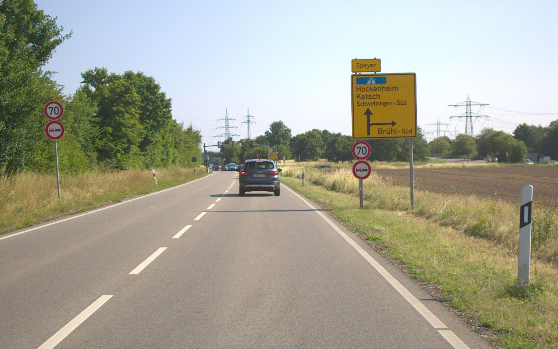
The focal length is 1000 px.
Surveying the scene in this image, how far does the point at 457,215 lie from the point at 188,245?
882 centimetres

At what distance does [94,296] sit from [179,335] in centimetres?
289

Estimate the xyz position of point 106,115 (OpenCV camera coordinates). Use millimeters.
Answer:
(-11565, -3745, 67462)

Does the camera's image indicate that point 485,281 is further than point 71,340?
Yes

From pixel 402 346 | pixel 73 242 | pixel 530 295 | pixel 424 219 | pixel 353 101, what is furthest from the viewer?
pixel 353 101

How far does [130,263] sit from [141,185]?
35.3 metres

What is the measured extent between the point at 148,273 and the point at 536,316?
5.55m

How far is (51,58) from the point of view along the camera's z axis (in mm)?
36950

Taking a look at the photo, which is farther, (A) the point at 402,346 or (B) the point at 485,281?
(B) the point at 485,281

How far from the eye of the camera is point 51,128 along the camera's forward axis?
36351mm

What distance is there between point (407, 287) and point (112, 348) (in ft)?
15.8

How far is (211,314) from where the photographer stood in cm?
966

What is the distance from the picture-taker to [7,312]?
389 inches

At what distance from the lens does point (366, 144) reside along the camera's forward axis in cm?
3079

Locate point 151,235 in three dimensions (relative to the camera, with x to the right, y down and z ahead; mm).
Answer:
(-2483, 1260, 19698)

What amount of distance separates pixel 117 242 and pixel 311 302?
26.7 ft

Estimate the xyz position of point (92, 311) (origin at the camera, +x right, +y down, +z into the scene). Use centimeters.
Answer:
(-182, 138, 984)

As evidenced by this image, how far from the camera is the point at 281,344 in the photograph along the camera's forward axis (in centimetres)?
825

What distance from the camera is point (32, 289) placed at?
1158cm

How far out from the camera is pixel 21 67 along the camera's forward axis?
109 ft

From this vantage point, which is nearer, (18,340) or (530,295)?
(18,340)

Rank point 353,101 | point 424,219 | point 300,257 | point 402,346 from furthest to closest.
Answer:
point 353,101
point 424,219
point 300,257
point 402,346

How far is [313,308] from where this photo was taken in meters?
10.2
